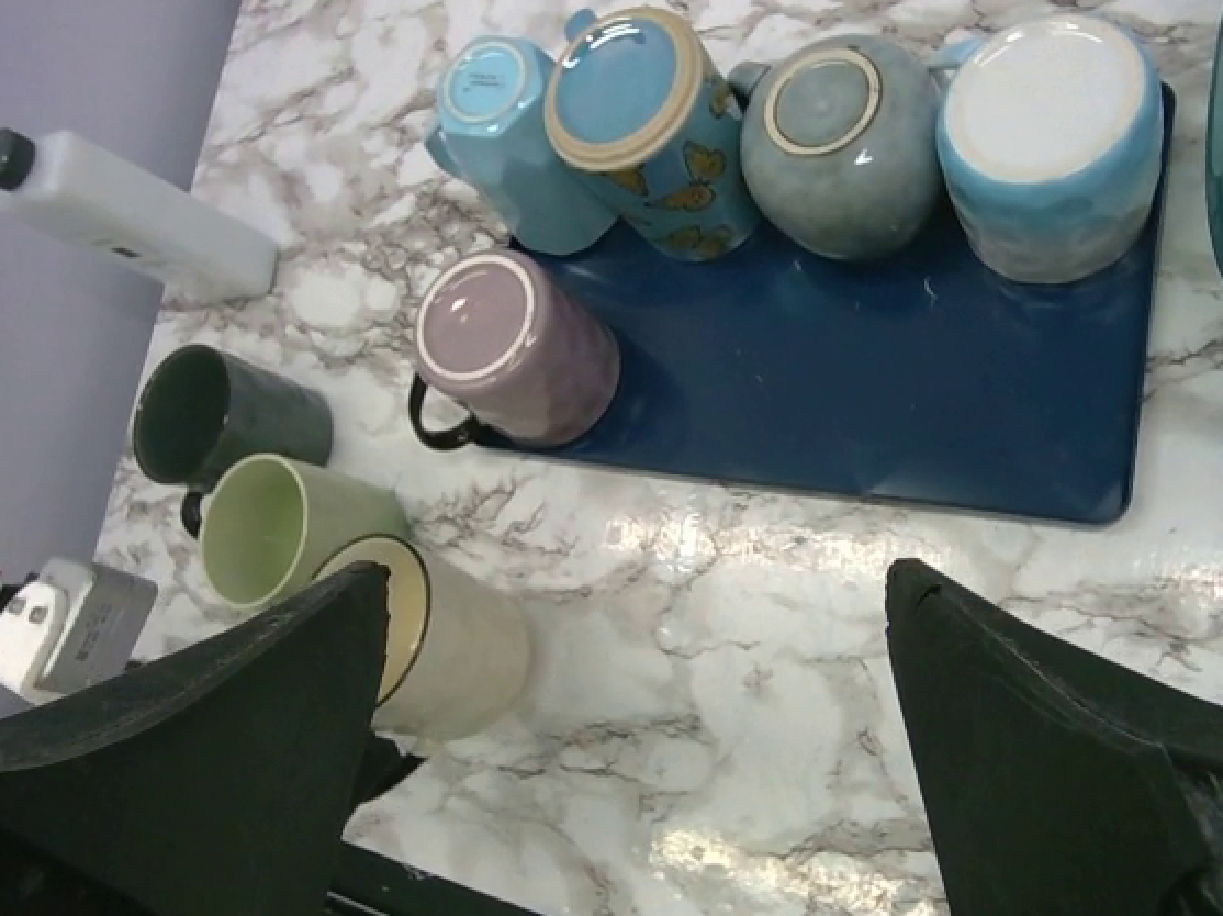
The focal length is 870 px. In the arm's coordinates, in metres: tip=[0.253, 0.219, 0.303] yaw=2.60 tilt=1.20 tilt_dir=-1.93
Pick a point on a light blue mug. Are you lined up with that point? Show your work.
Light blue mug: at (1050, 126)
Where the gripper would land if lowered straight down: (926, 672)
Offset right in the picture: about 0.085 m
Offset up in the picture: about 0.198 m
Picture right, in the arm's axes = (cos(yaw), sin(yaw)) = (cos(2.60), sin(2.60)) = (-0.857, 0.516)
Picture up, in the arm's axes = (-sin(yaw), cos(yaw)) = (-0.516, -0.857)
Move = offset right * picture right + offset up * picture up = 0.085 * (-0.857, 0.516) + 0.198 * (-0.516, -0.857) = (-0.175, -0.126) m
Goal = tip + move = (0.253, 0.219) + (-0.175, -0.126) = (0.078, 0.093) m
Length of the move = sqrt((-0.175)^2 + (-0.126)^2) = 0.216 m
Lined up (within 0.02 m)? 0.216 >= 0.02, so no
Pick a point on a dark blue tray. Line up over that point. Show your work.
Dark blue tray: at (918, 376)
Where the gripper would land if lowered straight down: (926, 672)
Offset right in the picture: about 0.011 m
Offset up in the picture: about 0.142 m
Picture right, in the arm's axes = (cos(yaw), sin(yaw)) = (cos(2.60), sin(2.60)) = (-0.857, 0.516)
Picture up, in the arm's axes = (-sin(yaw), cos(yaw)) = (-0.516, -0.857)
Move = offset right * picture right + offset up * picture up = 0.011 * (-0.857, 0.516) + 0.142 * (-0.516, -0.857) = (-0.083, -0.116) m
Goal = tip + move = (0.253, 0.219) + (-0.083, -0.116) = (0.170, 0.103) m
Length of the move = sqrt((-0.083)^2 + (-0.116)^2) = 0.143 m
Lined up already (within 0.02 m)? 0.143 >= 0.02, so no
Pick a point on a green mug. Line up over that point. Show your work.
Green mug: at (279, 515)
Where the gripper would land if lowered straight down: (926, 672)
Offset right in the picture: about -0.367 m
Offset up in the picture: about 0.106 m
Picture right, in the arm's axes = (cos(yaw), sin(yaw)) = (cos(2.60), sin(2.60)) = (-0.857, 0.516)
Picture up, in the arm's axes = (-sin(yaw), cos(yaw)) = (-0.516, -0.857)
Move = offset right * picture right + offset up * picture up = -0.367 * (-0.857, 0.516) + 0.106 * (-0.516, -0.857) = (0.260, -0.280) m
Goal = tip + move = (0.253, 0.219) + (0.260, -0.280) = (0.513, -0.061) m
Length of the move = sqrt(0.260^2 + (-0.280)^2) = 0.382 m
Lined up already (within 0.02 m)? 0.382 >= 0.02, so no
